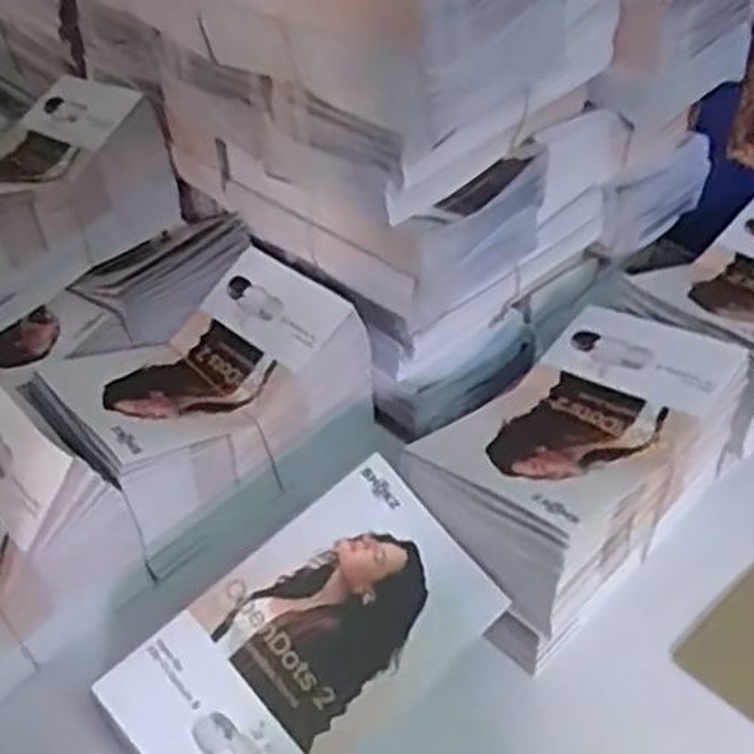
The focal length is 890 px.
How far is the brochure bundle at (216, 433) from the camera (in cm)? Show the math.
Opposite edges: (98, 470), (338, 295)
True size: about 17.8 cm
Size in the image = sqrt((338 - 98)^2 + (470 - 295)^2) = 297 px
Depth = focal length * true size / size in the image = 890 * 17.8 / 297 = 53.3 cm
